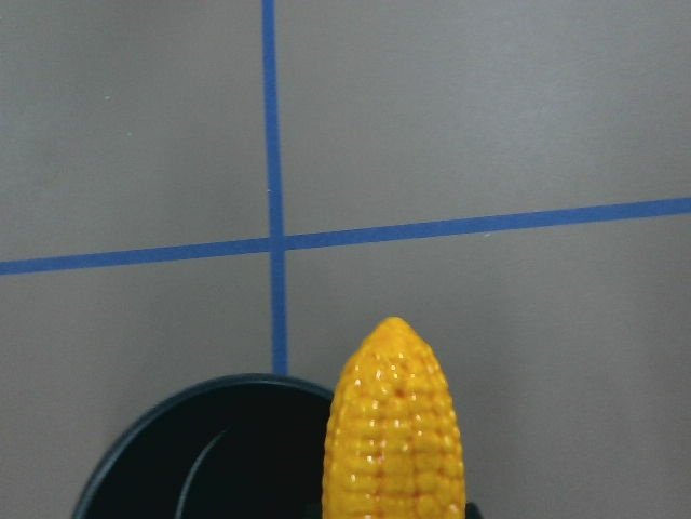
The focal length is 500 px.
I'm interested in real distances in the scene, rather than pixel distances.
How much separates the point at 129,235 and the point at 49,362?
10.0cm

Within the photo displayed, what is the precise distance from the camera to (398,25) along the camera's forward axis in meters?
0.361

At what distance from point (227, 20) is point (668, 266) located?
353mm

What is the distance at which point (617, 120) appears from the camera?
31.8 cm

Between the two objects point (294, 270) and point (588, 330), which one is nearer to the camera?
point (588, 330)

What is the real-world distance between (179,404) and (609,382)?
23.2cm

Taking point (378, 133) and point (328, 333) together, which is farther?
point (378, 133)

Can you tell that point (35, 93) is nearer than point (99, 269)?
No

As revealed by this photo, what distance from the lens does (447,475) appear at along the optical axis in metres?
0.140

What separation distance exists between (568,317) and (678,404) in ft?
0.236

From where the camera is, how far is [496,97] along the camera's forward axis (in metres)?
0.334

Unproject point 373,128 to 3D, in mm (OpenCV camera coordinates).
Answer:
(19, -89, 343)

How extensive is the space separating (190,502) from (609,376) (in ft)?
0.809

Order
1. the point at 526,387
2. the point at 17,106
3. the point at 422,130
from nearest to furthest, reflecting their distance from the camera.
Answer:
the point at 526,387 → the point at 422,130 → the point at 17,106

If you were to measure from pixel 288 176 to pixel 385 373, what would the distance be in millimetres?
221

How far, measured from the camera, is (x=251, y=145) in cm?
35.4

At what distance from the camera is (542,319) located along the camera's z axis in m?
0.293

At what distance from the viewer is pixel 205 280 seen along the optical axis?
0.332 meters

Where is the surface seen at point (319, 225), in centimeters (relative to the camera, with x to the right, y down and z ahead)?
(-1.8, -2.1, 33.0)

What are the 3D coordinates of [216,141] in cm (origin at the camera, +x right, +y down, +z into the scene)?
(-9.3, -8.4, 36.0)

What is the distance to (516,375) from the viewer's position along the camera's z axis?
287 millimetres

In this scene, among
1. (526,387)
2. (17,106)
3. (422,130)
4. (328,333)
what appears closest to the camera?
(526,387)

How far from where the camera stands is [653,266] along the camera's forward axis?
0.292m
